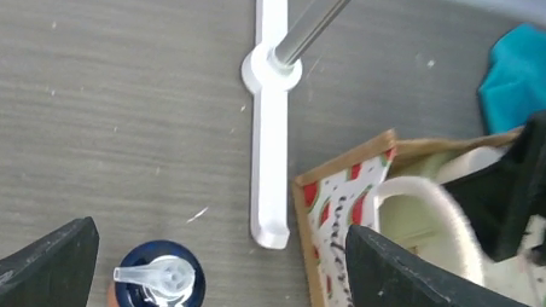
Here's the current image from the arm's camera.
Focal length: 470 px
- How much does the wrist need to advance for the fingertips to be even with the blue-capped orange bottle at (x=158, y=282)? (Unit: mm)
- Something like 36mm.
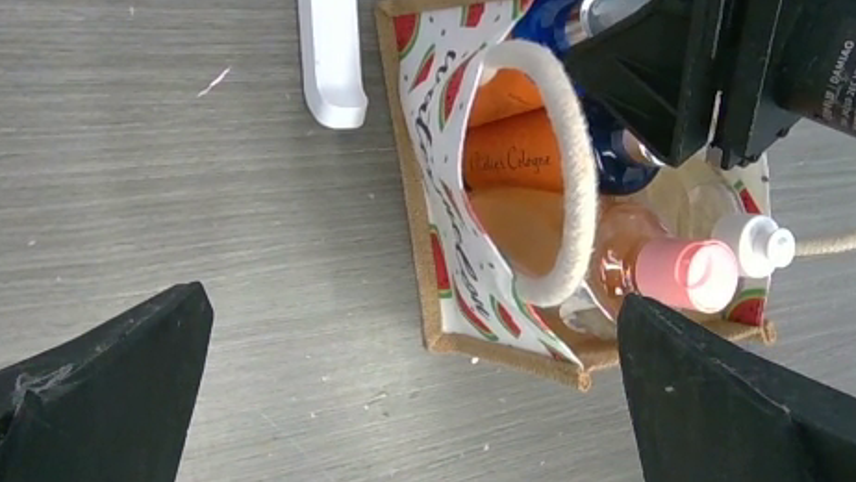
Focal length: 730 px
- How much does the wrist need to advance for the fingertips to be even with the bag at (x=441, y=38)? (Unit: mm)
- Something like 234mm.
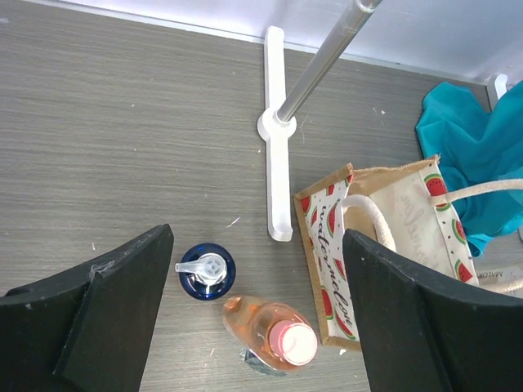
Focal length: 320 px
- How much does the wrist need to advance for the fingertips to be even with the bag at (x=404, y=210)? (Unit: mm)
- Something like 193mm.
